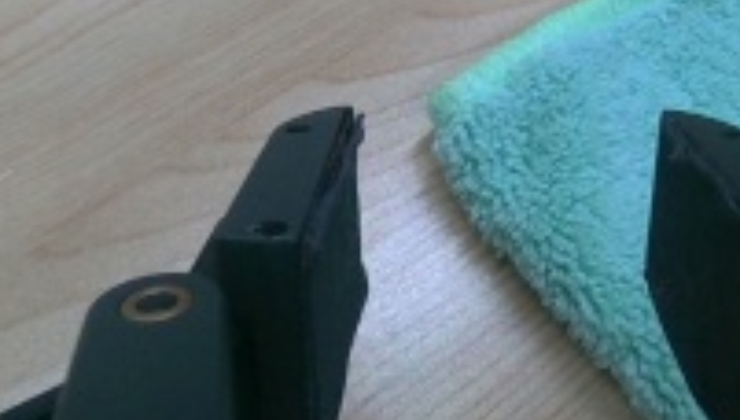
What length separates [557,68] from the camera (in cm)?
16.0

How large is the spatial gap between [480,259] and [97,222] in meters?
0.073

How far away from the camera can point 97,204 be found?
15.8 centimetres

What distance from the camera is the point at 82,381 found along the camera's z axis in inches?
2.56

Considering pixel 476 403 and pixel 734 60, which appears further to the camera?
pixel 734 60

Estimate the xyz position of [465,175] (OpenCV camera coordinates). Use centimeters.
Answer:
(1.9, -0.7, 15.2)

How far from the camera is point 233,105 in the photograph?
0.169 meters

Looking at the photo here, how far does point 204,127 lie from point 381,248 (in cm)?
4.4

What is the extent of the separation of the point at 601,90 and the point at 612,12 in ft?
0.061

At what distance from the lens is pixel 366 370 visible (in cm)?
14.7

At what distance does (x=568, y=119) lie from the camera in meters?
0.157

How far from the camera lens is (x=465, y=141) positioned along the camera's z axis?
0.499 ft

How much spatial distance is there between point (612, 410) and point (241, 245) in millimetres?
96

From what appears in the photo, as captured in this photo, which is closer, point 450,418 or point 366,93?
point 450,418

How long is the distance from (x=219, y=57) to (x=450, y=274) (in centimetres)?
6.8

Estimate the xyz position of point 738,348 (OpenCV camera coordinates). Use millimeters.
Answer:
(36, 14, 76)

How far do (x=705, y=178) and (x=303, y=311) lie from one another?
4.3cm

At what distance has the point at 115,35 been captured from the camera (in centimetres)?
17.4

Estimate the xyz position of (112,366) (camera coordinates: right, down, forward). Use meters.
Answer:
(-0.020, 0.012, 0.067)

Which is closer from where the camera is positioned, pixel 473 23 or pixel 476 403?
pixel 476 403

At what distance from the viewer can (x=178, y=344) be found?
69 mm
